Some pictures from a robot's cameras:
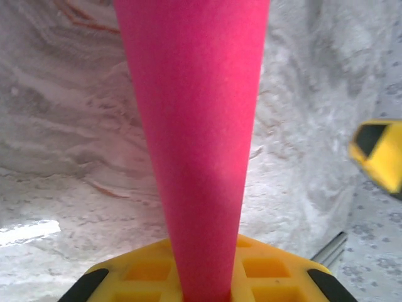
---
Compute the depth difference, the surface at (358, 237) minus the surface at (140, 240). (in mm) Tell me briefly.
by 467 millimetres
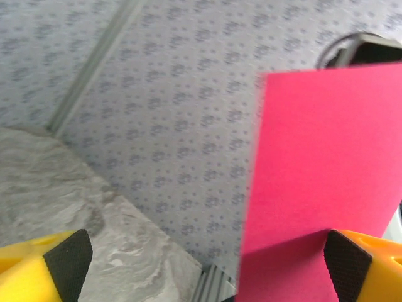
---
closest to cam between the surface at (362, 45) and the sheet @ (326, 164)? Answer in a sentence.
I'd say the sheet @ (326, 164).
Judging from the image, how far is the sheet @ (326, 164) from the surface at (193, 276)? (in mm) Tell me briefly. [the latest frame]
Approximately 722 millimetres.
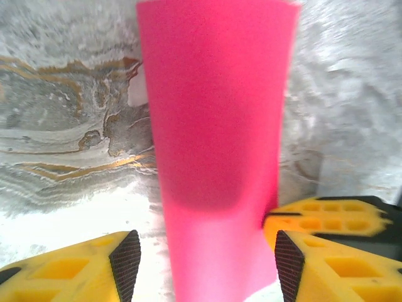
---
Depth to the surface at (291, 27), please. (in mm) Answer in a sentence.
The camera is 127 millimetres from the surface at (291, 27).
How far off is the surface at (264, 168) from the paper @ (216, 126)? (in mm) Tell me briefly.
About 45 millimetres, straight-line.
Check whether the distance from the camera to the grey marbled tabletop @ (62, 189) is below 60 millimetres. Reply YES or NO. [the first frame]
NO
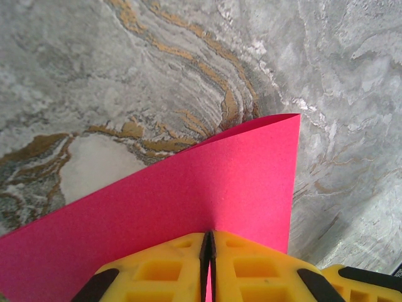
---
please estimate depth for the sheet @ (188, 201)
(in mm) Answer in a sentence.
Its depth is about 79 millimetres.
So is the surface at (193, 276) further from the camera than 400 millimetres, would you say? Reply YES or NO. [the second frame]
YES
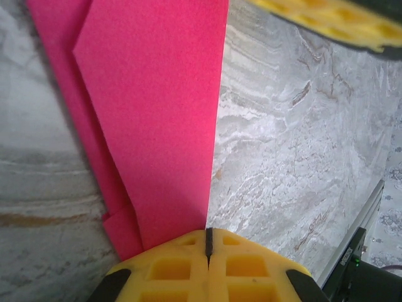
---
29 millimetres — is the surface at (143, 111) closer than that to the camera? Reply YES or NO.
NO
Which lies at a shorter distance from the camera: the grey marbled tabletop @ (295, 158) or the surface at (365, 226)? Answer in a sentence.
The grey marbled tabletop @ (295, 158) is closer to the camera.
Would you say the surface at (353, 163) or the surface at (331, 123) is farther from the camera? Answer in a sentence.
The surface at (353, 163) is further away.
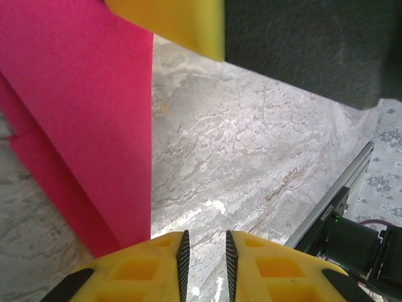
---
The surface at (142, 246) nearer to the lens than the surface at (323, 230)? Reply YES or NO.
YES
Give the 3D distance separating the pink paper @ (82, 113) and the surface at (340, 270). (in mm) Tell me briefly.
79 millimetres
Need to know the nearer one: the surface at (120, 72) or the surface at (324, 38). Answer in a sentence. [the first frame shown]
Pretty sure it's the surface at (120, 72).
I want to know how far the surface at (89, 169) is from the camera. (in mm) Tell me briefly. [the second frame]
Around 800 millimetres.
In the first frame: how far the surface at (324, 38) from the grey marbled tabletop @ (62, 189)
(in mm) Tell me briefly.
Around 300 millimetres, point to point.
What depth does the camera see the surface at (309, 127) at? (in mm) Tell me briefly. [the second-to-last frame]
158 millimetres from the camera.
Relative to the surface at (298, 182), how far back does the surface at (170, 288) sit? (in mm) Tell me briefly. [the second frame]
About 528 millimetres.
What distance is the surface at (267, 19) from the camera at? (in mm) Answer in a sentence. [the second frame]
The camera is 712 millimetres from the surface at (267, 19).
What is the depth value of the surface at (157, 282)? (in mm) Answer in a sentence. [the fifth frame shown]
That's 57 millimetres.
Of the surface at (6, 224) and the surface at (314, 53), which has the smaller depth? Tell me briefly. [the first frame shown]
the surface at (6, 224)
